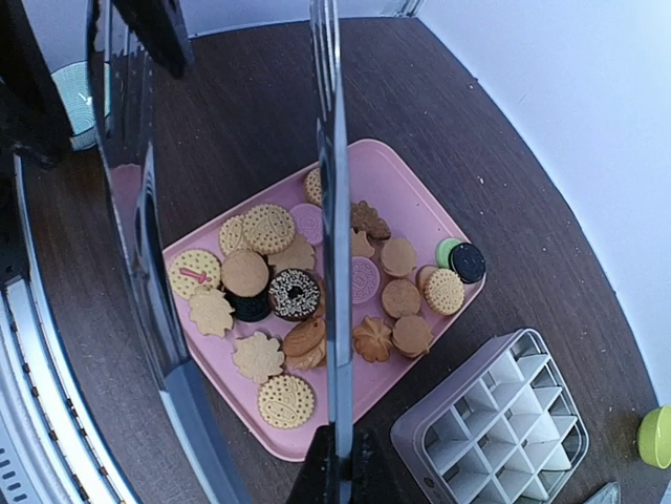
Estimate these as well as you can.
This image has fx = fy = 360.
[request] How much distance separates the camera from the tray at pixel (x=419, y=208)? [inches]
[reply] 16.0 inches
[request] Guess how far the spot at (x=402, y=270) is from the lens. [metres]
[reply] 0.350 metres
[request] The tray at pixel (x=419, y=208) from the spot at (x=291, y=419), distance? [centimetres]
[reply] 26.6 centimetres
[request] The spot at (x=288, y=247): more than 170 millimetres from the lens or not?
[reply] Yes
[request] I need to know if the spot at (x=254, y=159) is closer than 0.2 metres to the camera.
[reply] No
